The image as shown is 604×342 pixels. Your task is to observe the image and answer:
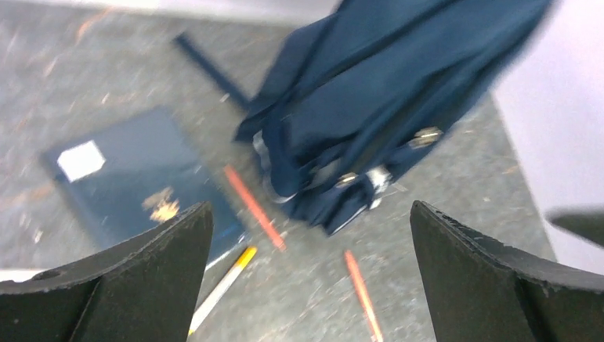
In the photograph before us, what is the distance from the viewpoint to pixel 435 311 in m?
0.117

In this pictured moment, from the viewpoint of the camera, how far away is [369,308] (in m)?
0.497

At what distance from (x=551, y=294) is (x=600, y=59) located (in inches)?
31.92

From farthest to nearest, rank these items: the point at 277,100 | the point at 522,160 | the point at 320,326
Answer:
1. the point at 522,160
2. the point at 320,326
3. the point at 277,100

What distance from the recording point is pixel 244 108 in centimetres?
52.7

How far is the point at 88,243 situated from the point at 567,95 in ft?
2.893

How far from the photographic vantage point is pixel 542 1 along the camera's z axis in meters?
0.181

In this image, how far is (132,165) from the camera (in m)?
0.425

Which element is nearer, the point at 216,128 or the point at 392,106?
the point at 392,106

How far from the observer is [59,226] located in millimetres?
394

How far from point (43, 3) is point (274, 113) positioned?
0.407 metres

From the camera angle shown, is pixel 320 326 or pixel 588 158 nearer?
pixel 320 326

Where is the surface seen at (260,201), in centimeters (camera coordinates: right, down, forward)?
(-5.9, 4.4, 49.1)

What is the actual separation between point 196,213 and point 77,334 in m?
0.065

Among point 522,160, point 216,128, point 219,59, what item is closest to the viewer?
point 216,128

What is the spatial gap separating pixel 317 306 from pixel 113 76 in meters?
0.425

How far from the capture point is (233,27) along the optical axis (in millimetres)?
571

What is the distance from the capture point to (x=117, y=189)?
410mm

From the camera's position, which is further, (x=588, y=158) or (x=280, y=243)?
(x=588, y=158)

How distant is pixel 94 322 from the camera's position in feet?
0.233

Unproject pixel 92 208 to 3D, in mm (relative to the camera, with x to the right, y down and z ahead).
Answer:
(-244, 44, 402)

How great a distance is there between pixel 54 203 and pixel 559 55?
922mm

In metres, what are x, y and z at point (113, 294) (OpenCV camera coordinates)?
(-0.042, 0.028, 0.077)
